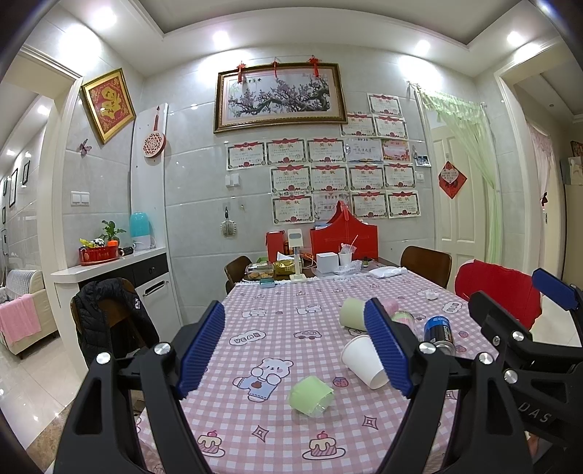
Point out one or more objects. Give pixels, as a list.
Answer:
- black jacket (92, 318)

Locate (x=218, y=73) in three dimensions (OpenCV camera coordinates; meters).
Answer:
(-0.601, -1.373, 1.357)

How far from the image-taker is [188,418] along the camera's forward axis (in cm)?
24.5

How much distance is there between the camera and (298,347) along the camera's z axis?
1.555 ft

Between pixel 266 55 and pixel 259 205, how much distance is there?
1.294m

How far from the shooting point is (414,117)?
141.1cm

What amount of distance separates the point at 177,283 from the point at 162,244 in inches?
12.67

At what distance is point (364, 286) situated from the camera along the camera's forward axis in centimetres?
85.0

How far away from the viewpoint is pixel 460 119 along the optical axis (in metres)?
1.357

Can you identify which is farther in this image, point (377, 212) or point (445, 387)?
point (377, 212)

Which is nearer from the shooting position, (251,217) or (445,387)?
(445,387)

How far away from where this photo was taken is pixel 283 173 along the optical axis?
4.807 feet

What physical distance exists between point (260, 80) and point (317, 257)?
138.7cm

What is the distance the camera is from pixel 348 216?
1276 millimetres

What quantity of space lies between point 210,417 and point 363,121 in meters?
1.770

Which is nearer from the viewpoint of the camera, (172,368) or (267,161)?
(172,368)

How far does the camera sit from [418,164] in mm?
1455

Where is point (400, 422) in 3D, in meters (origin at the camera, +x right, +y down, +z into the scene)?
(0.153, 0.255, 0.216)
